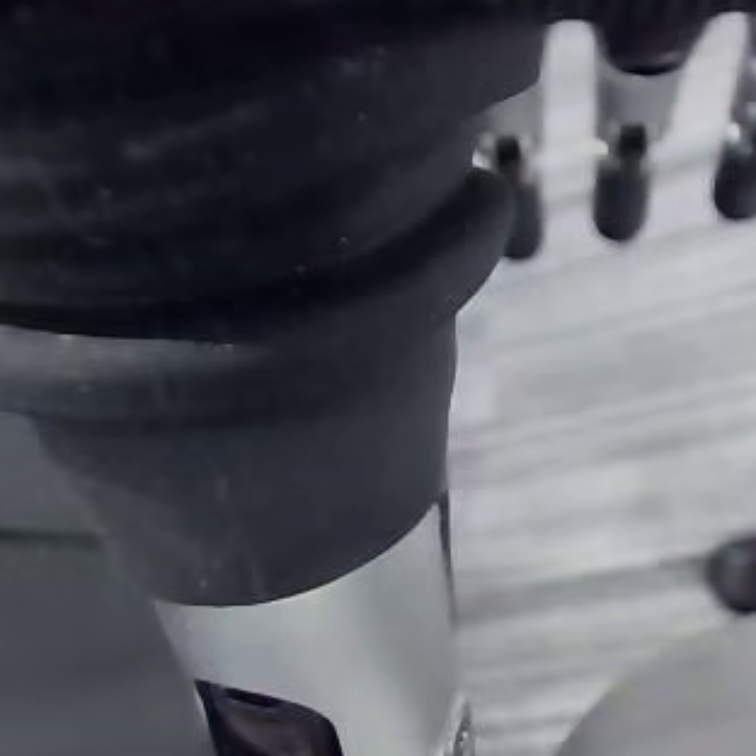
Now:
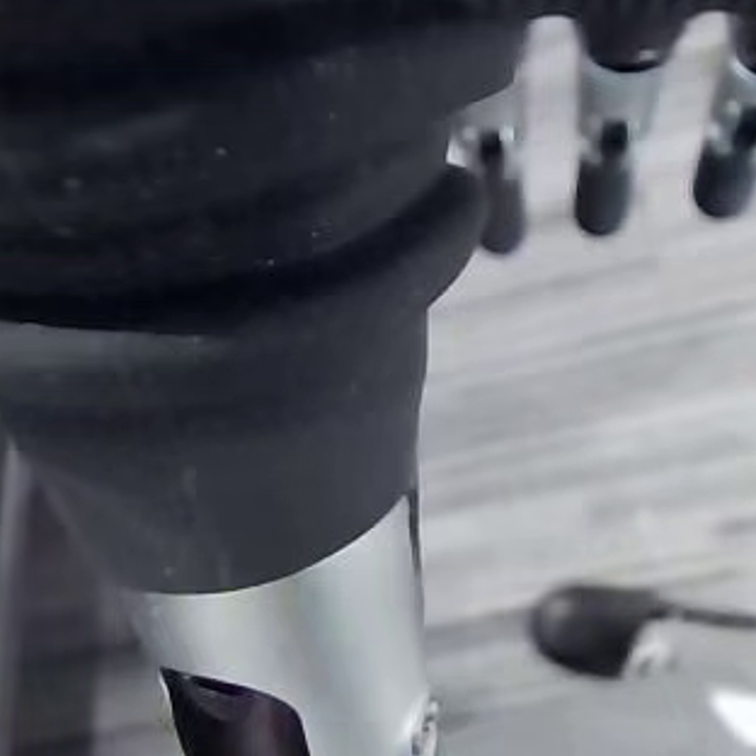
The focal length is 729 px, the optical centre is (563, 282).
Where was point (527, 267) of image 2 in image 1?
[678, 212]
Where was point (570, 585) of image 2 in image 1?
[748, 536]
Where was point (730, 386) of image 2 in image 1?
out of view
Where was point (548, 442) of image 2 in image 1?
[720, 387]
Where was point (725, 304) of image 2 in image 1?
out of view
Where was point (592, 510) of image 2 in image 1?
out of view
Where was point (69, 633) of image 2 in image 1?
hidden
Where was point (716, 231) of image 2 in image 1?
out of view
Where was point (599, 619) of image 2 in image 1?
out of view
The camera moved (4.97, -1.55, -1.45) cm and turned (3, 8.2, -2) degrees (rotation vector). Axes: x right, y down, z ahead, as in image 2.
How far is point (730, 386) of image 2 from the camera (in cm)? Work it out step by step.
Same point in image 1: out of view, so can't triangulate
Depth by eye ≈ 58.9 cm
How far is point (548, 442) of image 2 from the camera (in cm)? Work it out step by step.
Same point in image 1: (720, 387)
Lens distortion: small
Without the rotation = (720, 387) rotated by (-3, -8.2, 2) degrees = (610, 427)
Parallax in x = 610 - 548 = 62 px
Pixels from centre = 610 - 563 = 47 px
Depth = (focal length * move right - pixels from centre * move ahead) / parallax = (729 * 4.97 - 47 * (-1.45)) / 62 = (3623.13 - (-68.15)) / 62 = 3691.28 / 62 = 59.5 cm
